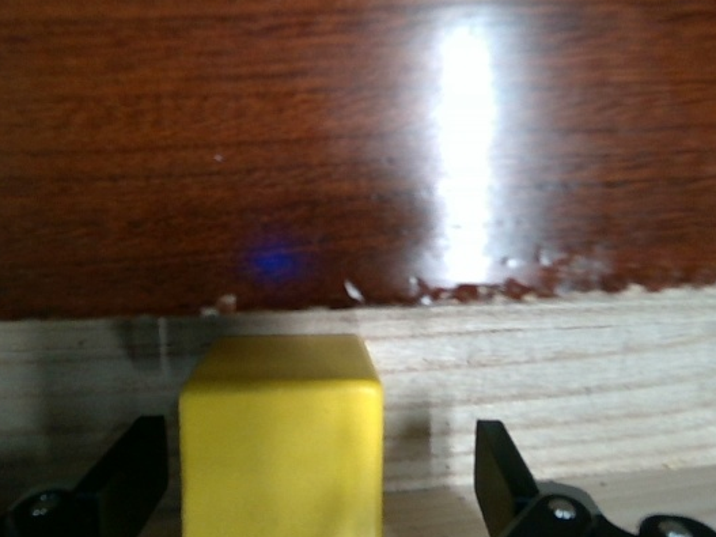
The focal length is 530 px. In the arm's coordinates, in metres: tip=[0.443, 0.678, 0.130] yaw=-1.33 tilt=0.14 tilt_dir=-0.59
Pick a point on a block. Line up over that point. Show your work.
Block: at (281, 458)
Going straight down, the gripper lands at: (326, 432)
Offset right in the picture ≈ -0.012 m
Offset up in the picture ≈ 0.010 m, ignoring height (the point only appears below the landing spot because of the viewpoint)
Picture right, in the arm's axes = (cos(yaw), sin(yaw)) = (cos(-1.33), sin(-1.33)) = (0.238, -0.971)
Picture up, in the arm's axes = (-sin(yaw), cos(yaw)) = (0.971, 0.238)
Move = offset right × picture right + offset up × picture up = -0.012 × (0.238, -0.971) + 0.010 × (0.971, 0.238) = (0.007, 0.014) m
Goal = tip + move = (0.443, 0.678) + (0.007, 0.014) = (0.450, 0.692) m
Length of the move = √(0.007² + 0.014²) = 0.016 m
Lined up to begin with (within 0.02 m)? 0.016 < 0.02, so yes
